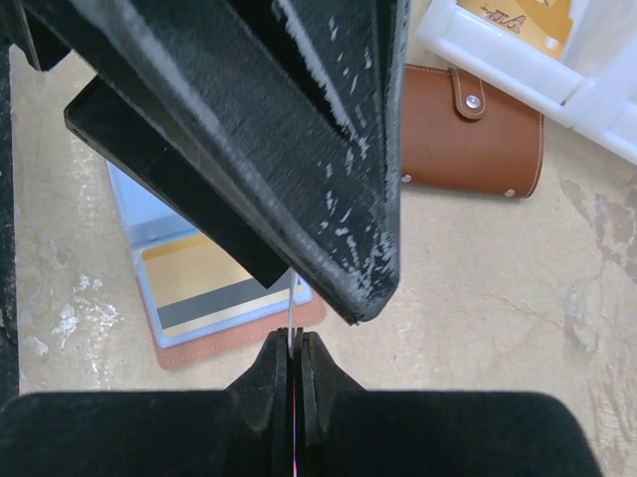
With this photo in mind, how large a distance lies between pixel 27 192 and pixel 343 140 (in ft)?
0.835

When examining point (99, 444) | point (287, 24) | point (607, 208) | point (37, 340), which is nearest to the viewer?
point (99, 444)

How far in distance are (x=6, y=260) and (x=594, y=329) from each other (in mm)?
393

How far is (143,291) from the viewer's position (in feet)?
0.815

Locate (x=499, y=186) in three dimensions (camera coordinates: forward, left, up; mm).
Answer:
(290, -119, 34)

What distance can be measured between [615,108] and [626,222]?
8.9 centimetres

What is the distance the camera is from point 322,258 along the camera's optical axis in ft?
0.268

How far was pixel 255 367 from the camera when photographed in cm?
10.2

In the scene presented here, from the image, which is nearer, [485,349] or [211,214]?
[211,214]

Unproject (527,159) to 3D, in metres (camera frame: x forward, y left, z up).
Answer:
(0.288, -0.136, 0.052)

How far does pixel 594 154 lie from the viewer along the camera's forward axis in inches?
12.59

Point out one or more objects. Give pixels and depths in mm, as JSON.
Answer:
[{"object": "brown leather snap case", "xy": [469, 134], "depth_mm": 285}]

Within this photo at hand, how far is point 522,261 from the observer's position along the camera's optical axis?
29.9cm

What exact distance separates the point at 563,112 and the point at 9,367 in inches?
15.17

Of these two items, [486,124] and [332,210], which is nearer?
[332,210]

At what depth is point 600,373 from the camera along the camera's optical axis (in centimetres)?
29.6

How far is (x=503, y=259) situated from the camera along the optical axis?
0.297 meters

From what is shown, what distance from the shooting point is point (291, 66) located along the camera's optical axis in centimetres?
7.3
